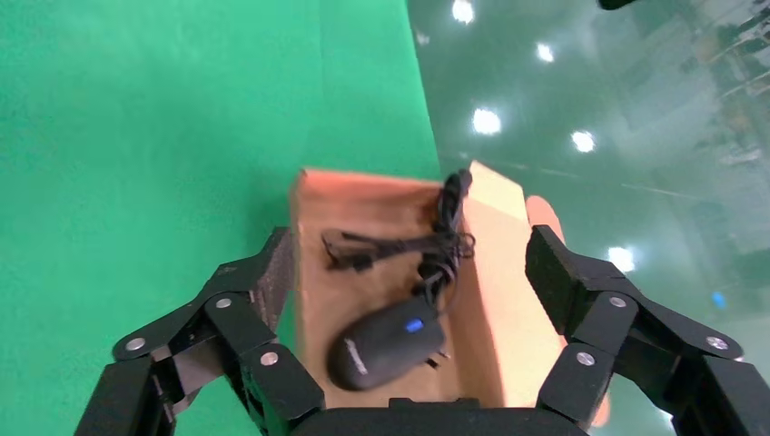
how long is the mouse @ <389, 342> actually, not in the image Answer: It comes to about 11.5 cm.
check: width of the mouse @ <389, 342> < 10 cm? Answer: yep
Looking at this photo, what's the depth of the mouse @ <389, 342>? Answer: 35.8 cm from the camera.
